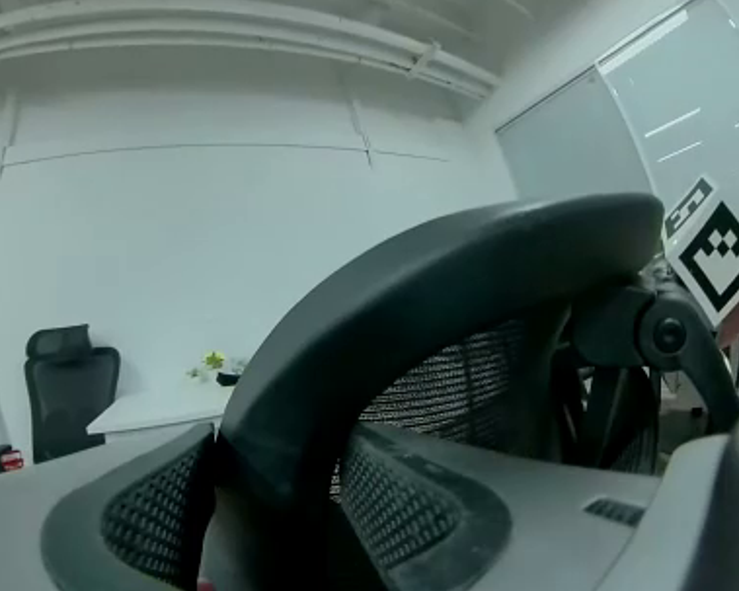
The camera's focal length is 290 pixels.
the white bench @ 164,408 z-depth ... 916 millimeters
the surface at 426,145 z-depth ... 2689 millimeters
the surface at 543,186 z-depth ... 2639 millimeters
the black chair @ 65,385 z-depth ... 896 millimeters
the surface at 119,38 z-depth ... 969 millimeters
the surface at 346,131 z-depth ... 2206 millimeters
